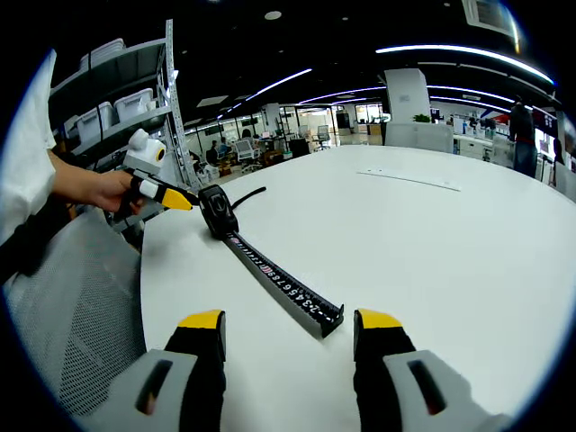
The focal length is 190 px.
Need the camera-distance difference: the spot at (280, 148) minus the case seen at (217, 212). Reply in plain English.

The range offset of the spot at (280, 148) beyond the case seen at (217, 212) is 15.4 ft.

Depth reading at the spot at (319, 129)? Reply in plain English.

As far as I can tell, the spot at (319, 129) is 17.3 ft from the camera.

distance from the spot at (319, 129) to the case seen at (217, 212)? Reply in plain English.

The segment joining the spot at (319, 129) and the case seen at (217, 212) has a length of 19.0 ft.

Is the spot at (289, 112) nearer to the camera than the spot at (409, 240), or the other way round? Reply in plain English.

Depth-wise, of the spot at (409, 240) and the spot at (289, 112), the nearer is the spot at (409, 240).

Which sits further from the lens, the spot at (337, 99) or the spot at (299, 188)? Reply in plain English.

Of the spot at (299, 188) and the spot at (337, 99), the one sitting further away is the spot at (337, 99).

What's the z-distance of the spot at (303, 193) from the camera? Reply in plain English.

The camera sees the spot at (303, 193) at a depth of 1.4 ft.

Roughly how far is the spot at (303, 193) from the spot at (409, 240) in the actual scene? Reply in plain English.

The spot at (409, 240) lies at a distance from the spot at (303, 193) of about 0.9 ft.

